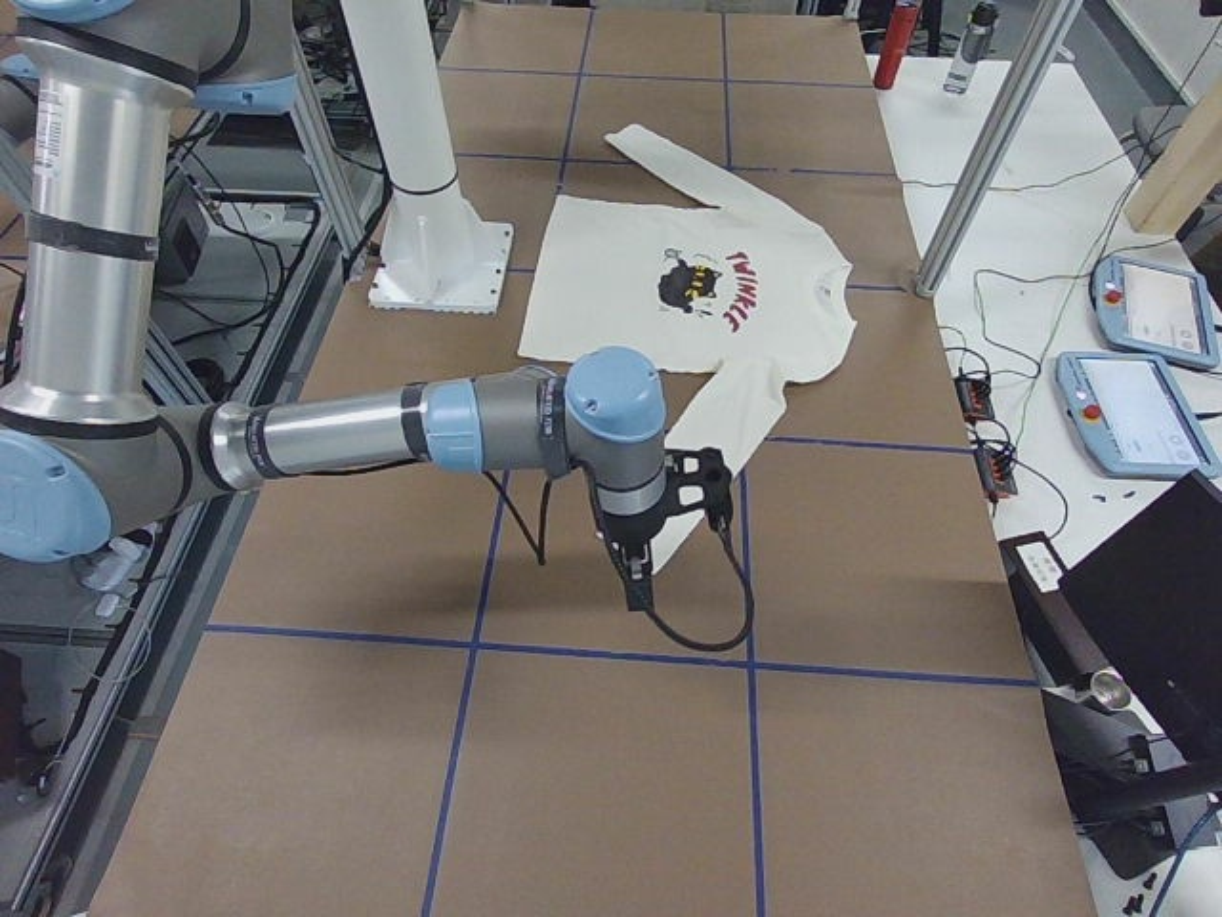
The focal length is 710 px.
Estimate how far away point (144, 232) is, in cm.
57.2
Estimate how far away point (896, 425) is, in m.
1.259
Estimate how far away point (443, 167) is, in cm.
125.2
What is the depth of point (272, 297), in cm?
243.3
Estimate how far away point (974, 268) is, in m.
1.648
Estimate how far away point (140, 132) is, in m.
0.552
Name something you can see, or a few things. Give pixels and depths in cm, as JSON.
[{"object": "clear water bottle", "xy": [972, 46], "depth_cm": 198.5}, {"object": "black monitor stand", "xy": [1123, 656], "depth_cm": 94.1}, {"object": "red bottle", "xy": [898, 37], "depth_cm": 197.1}, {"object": "wooden beam", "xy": [1179, 182], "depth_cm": 161.2}, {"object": "aluminium frame post", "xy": [1047, 37], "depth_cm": 101.8}]
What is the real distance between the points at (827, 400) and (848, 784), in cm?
65.1
